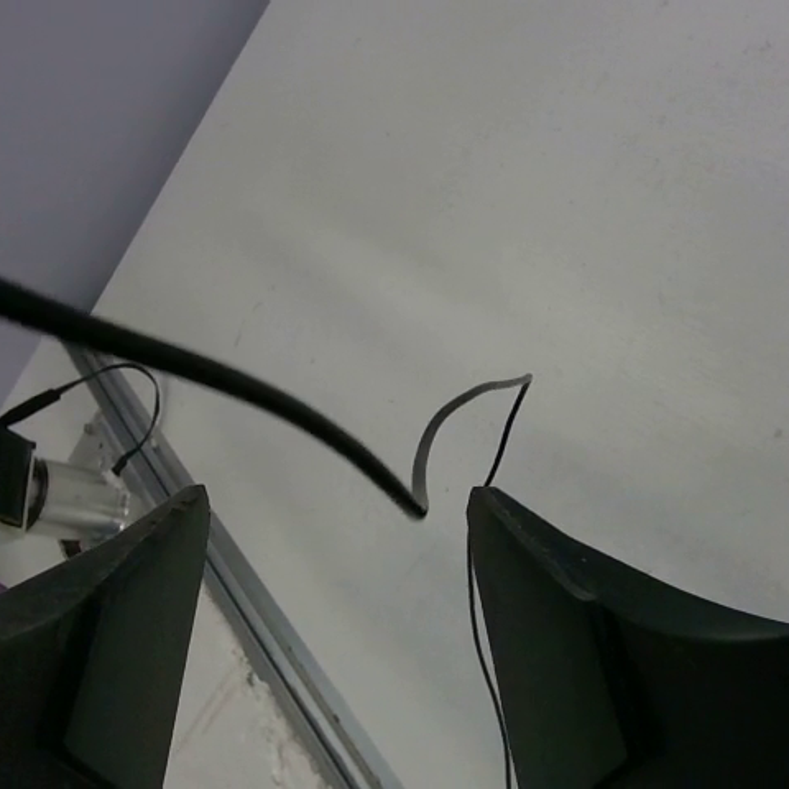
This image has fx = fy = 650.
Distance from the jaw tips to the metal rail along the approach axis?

14 millimeters.

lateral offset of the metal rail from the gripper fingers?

3 millimeters right.

